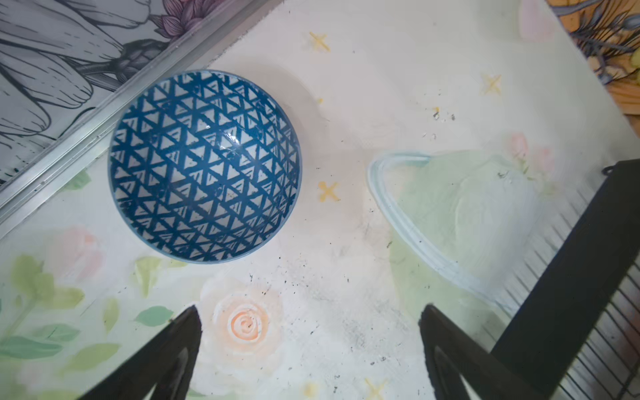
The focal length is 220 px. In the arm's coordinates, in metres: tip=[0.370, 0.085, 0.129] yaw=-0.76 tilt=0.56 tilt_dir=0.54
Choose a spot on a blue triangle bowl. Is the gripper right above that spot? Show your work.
Blue triangle bowl: at (204, 166)
Spot straight below the gripper: (289, 262)
Offset right in the picture ≈ -0.072 m
Offset up in the picture ≈ 0.078 m
Picture right, in the arm's axes = (cos(yaw), sin(yaw)) = (cos(-0.76), sin(-0.76)) = (0.725, -0.689)
Picture up, in the arm's axes = (-sin(yaw), cos(yaw)) = (0.689, 0.725)
Move = offset right × picture right + offset up × picture up = -0.072 × (0.725, -0.689) + 0.078 × (0.689, 0.725) = (0.002, 0.106) m
Target = tip + move = (0.370, 0.085) + (0.002, 0.106) = (0.372, 0.191) m
Length of the move = √(0.002² + 0.106²) = 0.106 m
Lined up (within 0.02 m)? 0.106 ≥ 0.02, so no
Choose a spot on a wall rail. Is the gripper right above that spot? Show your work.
Wall rail: at (69, 152)
Spot straight below the gripper: (289, 262)
Offset right in the picture ≈ -0.205 m
Offset up in the picture ≈ 0.095 m
Picture right, in the arm's axes = (cos(yaw), sin(yaw)) = (cos(-0.76), sin(-0.76)) = (0.725, -0.689)
Picture up, in the arm's axes = (-sin(yaw), cos(yaw)) = (0.689, 0.725)
Move = offset right × picture right + offset up × picture up = -0.205 × (0.725, -0.689) + 0.095 × (0.689, 0.725) = (-0.083, 0.210) m
Target = tip + move = (0.370, 0.085) + (-0.083, 0.210) = (0.287, 0.295) m
Length of the move = √((-0.083)² + 0.210²) = 0.226 m
Lined up (within 0.02 m)? 0.226 ≥ 0.02, so no
